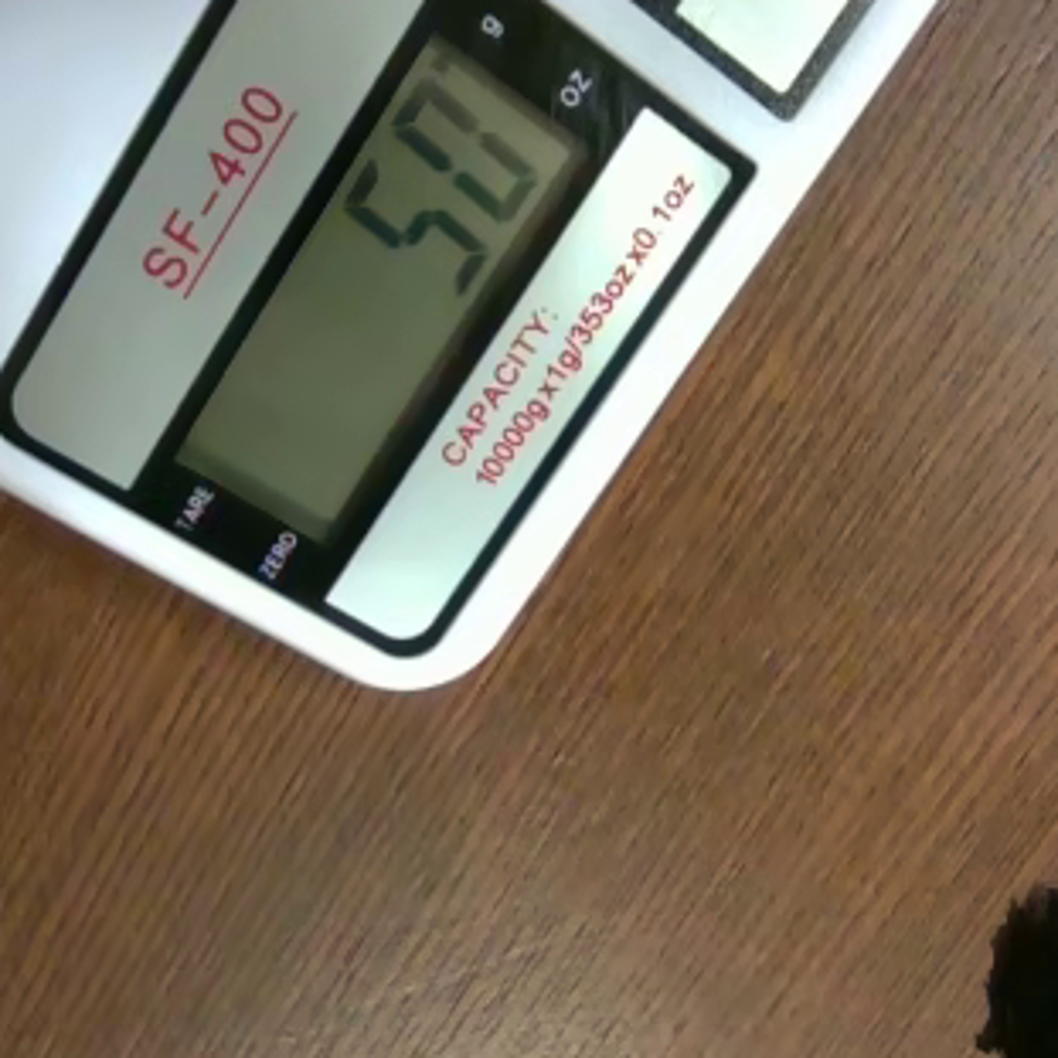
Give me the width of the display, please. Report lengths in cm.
Somewhere near 2.0 cm.
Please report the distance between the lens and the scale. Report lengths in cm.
It's roughly 11.5 cm from the lens.
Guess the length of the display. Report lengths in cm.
Looks like 5.1 cm.
